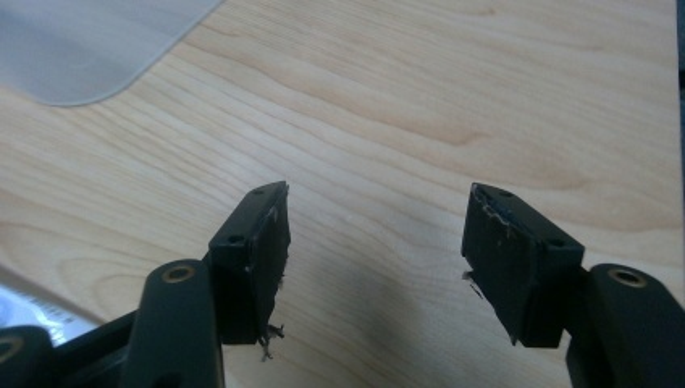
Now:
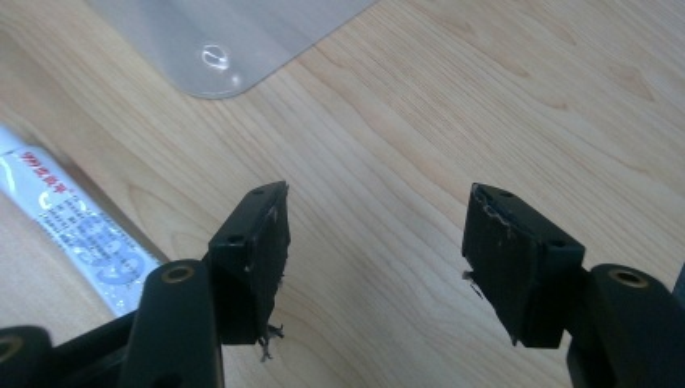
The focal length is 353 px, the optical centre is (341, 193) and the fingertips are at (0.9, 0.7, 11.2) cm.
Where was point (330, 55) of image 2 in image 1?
[219, 28]
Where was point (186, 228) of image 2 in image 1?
[79, 252]
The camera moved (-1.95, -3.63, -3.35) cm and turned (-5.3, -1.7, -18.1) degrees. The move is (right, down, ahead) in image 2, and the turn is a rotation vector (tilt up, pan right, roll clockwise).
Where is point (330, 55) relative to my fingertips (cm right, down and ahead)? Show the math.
In image 1: (219, 28)
Lens distortion: small
Corrected for the turn = (219, 28) rotated by (5.3, 1.7, 18.1) degrees = (289, -42)
Parallax in y = -42 - 55 = -97 px
Pixels from centre = -42 - 193 = -235 px
Depth = (focal length * move down - pixels from centre * move ahead) / parallax = (353 * (-3.63) - (-235) * (-3.35)) / (-97) = (-1281.39 - 787.25) / (-97) = -2068.64 / (-97) = 21.3 cm
Right of the camera = (x - centre x) * depth / focal length = (330 - 341) * 21.3 / 353 = -0.7 cm
Down from the camera = (y - centre y) * depth / focal length = (55 - 193) * 21.3 / 353 = -8.3 cm
Offset = (right, down, depth) - fingertips = (-0.7, -8.3, 21.3) - (0.9, 0.7, 11.2) = (-1.6, -9.0, 10.1) cm
Between the fingers? no
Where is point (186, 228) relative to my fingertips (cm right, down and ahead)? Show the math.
In image 1: (79, 252)
Lens distortion: small
Corrected for the turn = (79, 252) rotated by (5.3, 1.7, 18.1) degrees = (95, 138)
Parallax in x = 95 - 186 = -91 px
Pixels from centre = 95 - 341 = -246 px
Depth = (focal length * move right - pixels from centre * move ahead) / parallax = (353 * (-1.95) - (-246) * (-3.35)) / (-91) = (-688.35 - 824.1) / (-91) = -1512.45 / (-91) = 16.6 cm
Right of the camera = (x - centre x) * depth / focal length = (186 - 341) * 16.6 / 353 = -7.3 cm
Down from the camera = (y - centre y) * depth / focal length = (228 - 193) * 16.6 / 353 = 1.6 cm
Offset = (right, down, depth) - fingertips = (-7.3, 1.6, 16.6) - (0.9, 0.7, 11.2) = (-8.2, 0.9, 5.4) cm
Between the fingers? no
